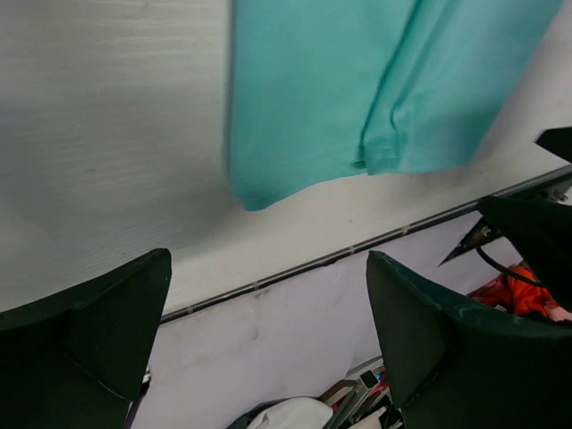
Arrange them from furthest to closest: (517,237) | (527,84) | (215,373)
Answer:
1. (215,373)
2. (527,84)
3. (517,237)

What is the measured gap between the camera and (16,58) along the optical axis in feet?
0.360

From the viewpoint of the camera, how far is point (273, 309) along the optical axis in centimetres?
31.1

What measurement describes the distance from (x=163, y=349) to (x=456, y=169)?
28.7 cm

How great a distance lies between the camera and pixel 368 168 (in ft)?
0.701

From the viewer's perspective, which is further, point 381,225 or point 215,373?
point 215,373

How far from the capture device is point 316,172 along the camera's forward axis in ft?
0.688

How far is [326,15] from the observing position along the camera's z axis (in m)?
0.149

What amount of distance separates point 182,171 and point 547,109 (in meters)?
0.333

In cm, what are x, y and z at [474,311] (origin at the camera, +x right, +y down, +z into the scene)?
(4.6, 2.2, 8.1)

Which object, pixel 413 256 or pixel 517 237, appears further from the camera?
pixel 413 256

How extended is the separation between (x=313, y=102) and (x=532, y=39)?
6.27 inches

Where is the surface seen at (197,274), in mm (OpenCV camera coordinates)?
(-54, 37, 231)

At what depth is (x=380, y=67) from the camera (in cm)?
18.2

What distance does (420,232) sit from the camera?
0.358 metres

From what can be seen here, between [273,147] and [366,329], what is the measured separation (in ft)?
1.350

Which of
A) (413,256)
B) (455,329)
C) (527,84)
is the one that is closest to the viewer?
(455,329)

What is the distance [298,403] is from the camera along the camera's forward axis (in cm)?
59.0

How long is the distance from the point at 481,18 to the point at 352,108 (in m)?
0.084

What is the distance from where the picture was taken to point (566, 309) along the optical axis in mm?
202

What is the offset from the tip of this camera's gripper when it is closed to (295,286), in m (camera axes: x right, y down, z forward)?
(0.019, 0.042, 0.151)

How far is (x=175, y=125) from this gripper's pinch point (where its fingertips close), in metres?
0.069

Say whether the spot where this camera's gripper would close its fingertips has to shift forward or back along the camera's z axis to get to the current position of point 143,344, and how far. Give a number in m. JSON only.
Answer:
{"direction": "back", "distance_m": 0.028}

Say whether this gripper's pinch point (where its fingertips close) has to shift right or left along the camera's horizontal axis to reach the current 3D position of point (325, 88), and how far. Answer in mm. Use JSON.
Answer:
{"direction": "right", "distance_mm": 29}

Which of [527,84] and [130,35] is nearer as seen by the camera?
[130,35]

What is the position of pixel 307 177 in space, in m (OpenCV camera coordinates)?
(0.017, -0.024, 0.209)

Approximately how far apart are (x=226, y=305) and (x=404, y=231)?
187 mm
